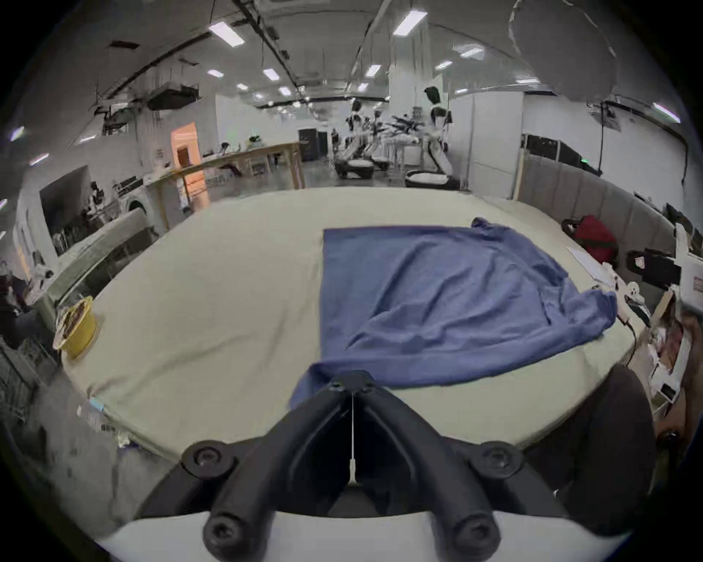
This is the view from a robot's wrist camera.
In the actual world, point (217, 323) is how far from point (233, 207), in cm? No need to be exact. 79 cm
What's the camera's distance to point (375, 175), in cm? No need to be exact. 387 cm
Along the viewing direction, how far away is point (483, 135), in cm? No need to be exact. 220 cm
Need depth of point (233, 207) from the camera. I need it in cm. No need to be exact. 86 cm
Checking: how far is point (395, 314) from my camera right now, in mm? 287 mm
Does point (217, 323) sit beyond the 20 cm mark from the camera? yep
